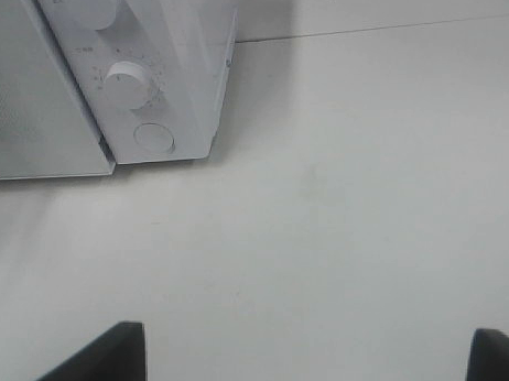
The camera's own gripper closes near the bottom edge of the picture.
Input: Current distance from fingertips to the microwave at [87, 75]? Give it in inches. No need to be exact.
Output: That's about 17 inches.
